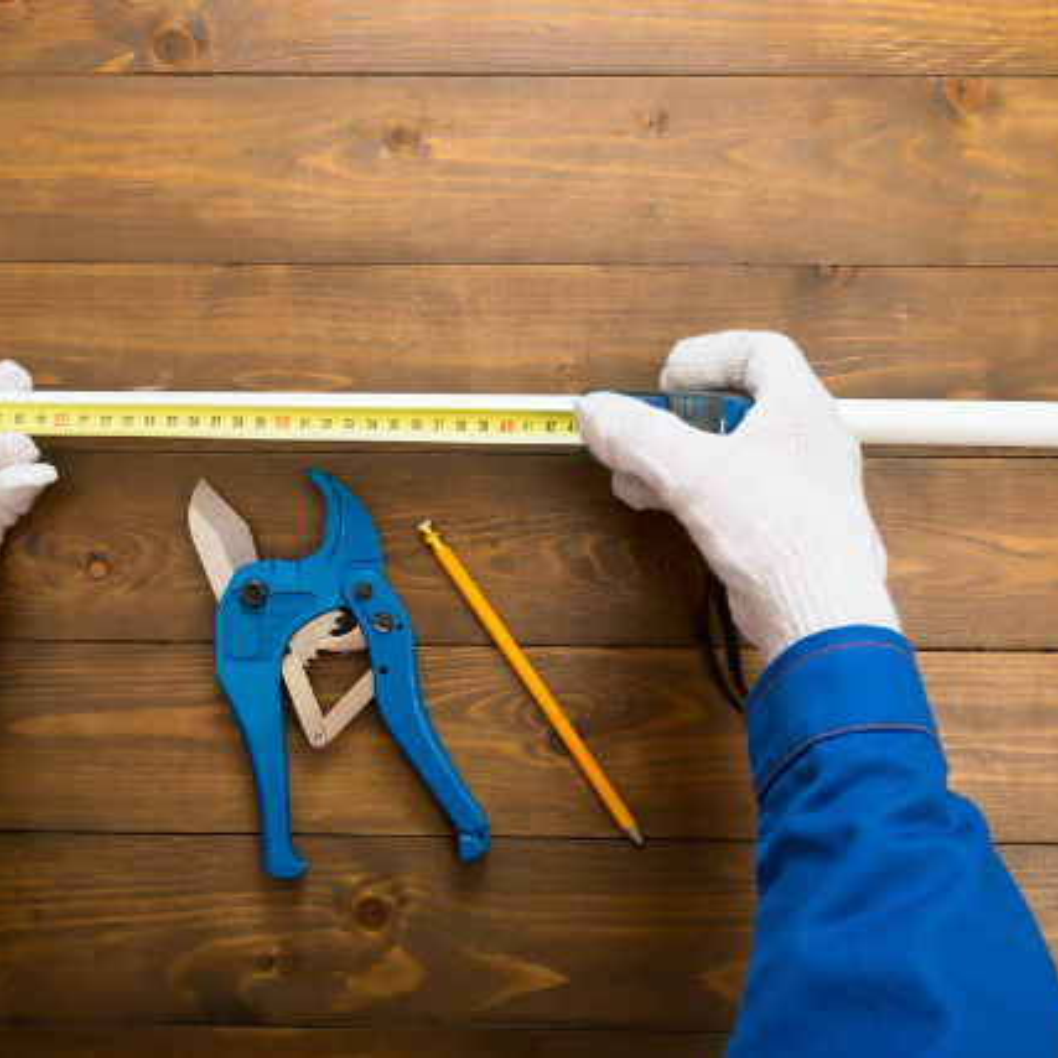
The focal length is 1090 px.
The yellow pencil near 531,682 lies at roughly 20.4in from the camera.
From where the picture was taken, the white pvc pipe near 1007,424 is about 19.2in away.
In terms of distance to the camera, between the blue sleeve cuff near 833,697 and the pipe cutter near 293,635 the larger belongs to the pipe cutter.
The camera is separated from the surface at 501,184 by 21.0in.
